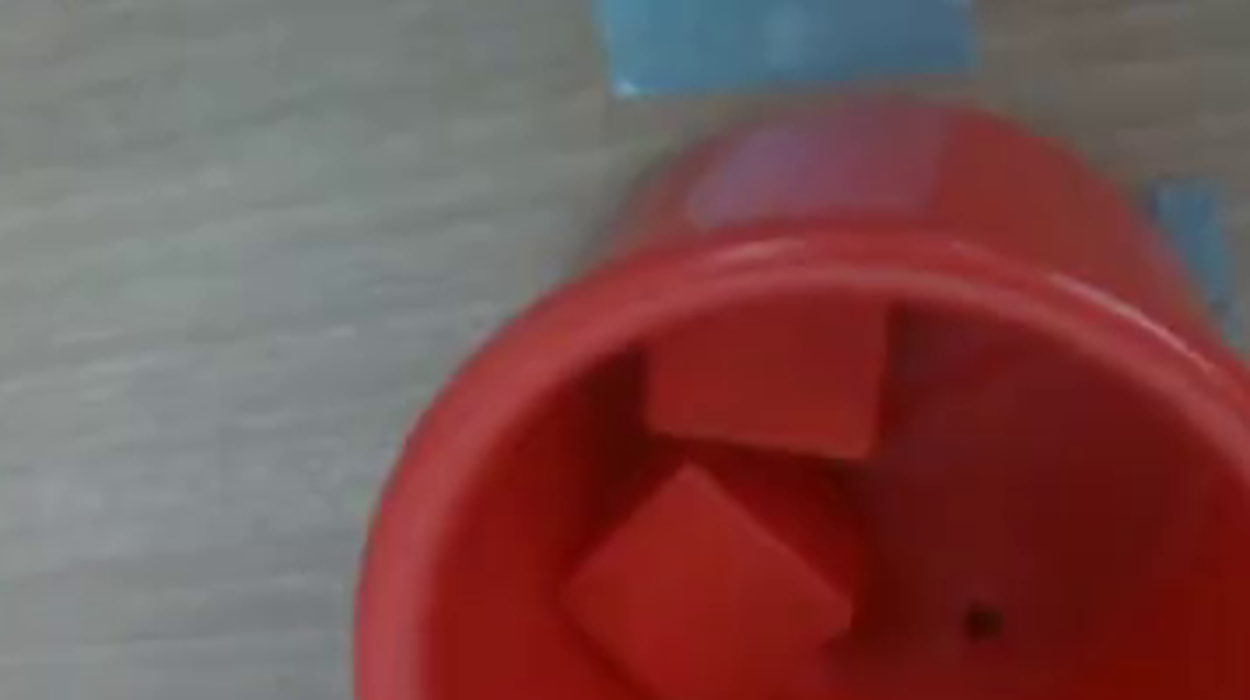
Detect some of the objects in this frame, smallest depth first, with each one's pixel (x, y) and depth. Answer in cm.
1. red cube: [807, 376]; 24.9 cm
2. blue tape strip: [1188, 215]; 25.3 cm

